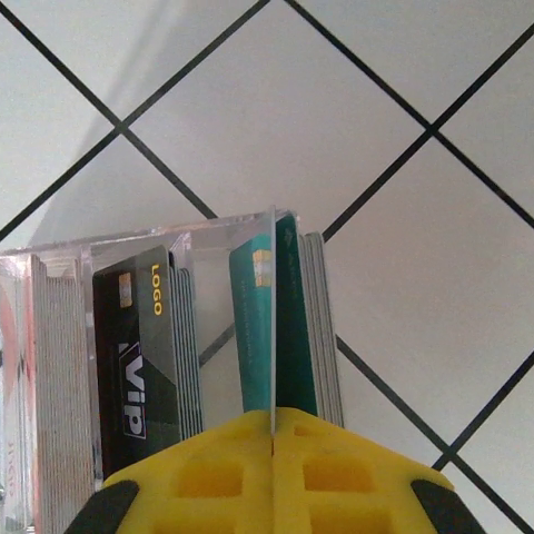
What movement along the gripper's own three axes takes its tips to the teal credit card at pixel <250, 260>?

About 0.5 cm to the left, 2.9 cm up and 2.5 cm forward.

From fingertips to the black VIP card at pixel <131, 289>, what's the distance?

Approximately 6.2 cm.

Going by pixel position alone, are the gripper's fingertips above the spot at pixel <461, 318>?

No.

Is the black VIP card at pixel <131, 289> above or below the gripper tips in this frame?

The black VIP card at pixel <131, 289> appears above the gripper tips in the frame.

